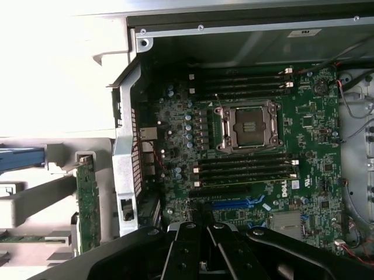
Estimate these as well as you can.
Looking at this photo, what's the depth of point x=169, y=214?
Approx. 14.0 inches.
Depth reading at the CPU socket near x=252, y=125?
Approx. 13.7 inches.
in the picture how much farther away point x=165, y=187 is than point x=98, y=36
Approx. 6.2 inches.
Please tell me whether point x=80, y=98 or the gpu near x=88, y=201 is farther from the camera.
Point x=80, y=98.
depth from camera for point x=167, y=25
Approx. 7.7 inches.
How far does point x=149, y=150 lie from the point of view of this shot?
Approx. 12.7 inches.
